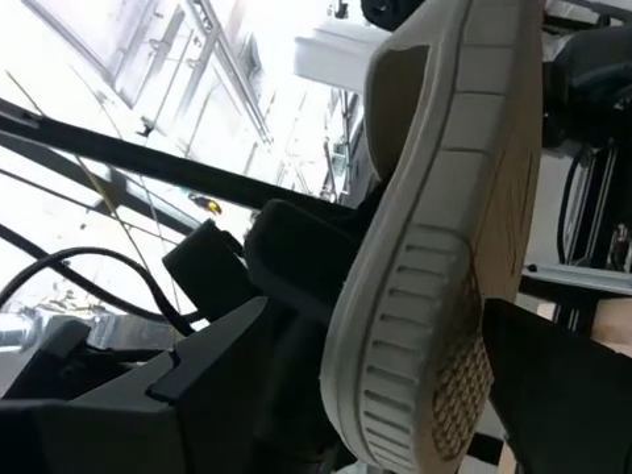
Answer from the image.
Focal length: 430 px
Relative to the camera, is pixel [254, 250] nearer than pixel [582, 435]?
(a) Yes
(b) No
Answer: b
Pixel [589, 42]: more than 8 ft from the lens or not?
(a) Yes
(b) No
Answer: b
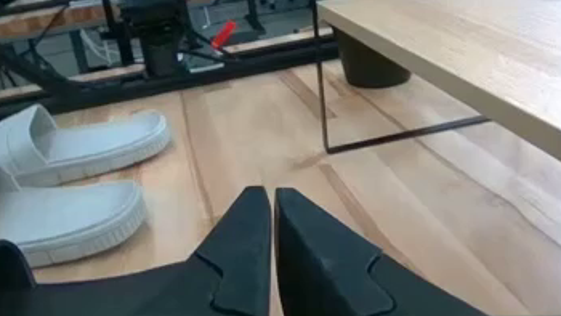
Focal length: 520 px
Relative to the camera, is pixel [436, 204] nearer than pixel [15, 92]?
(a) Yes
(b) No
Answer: a
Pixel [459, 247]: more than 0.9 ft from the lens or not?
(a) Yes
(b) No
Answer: a
